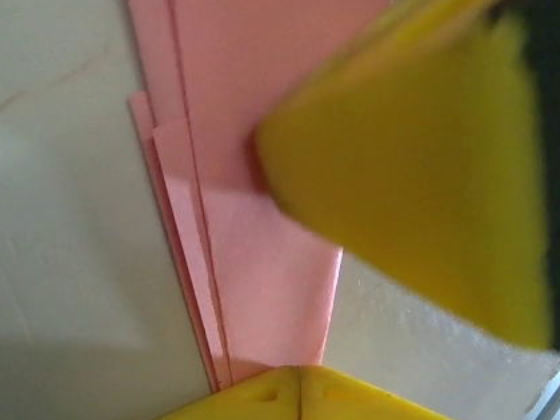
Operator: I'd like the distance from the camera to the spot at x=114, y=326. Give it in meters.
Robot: 0.071 m
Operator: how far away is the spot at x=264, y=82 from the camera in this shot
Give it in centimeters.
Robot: 7.7 cm
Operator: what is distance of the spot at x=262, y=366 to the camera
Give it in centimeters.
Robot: 8.9 cm
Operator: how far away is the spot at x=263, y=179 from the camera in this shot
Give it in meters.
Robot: 0.081 m
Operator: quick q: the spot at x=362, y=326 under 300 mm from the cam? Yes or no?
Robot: yes
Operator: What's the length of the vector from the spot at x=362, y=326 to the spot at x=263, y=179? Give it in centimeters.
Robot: 4.1 cm
